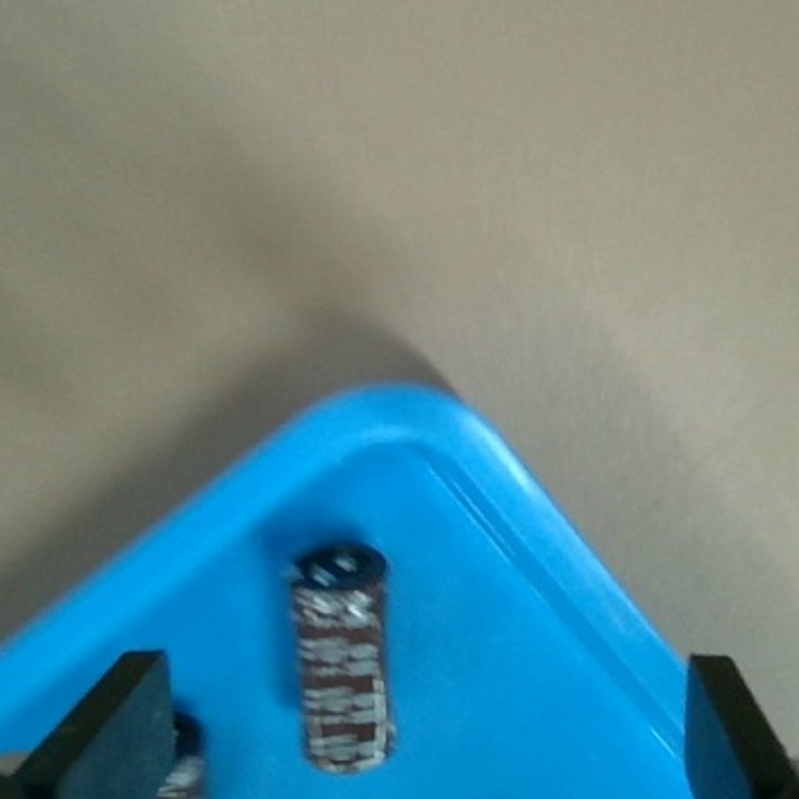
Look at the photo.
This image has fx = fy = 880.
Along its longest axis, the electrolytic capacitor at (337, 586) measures 6.8 cm.
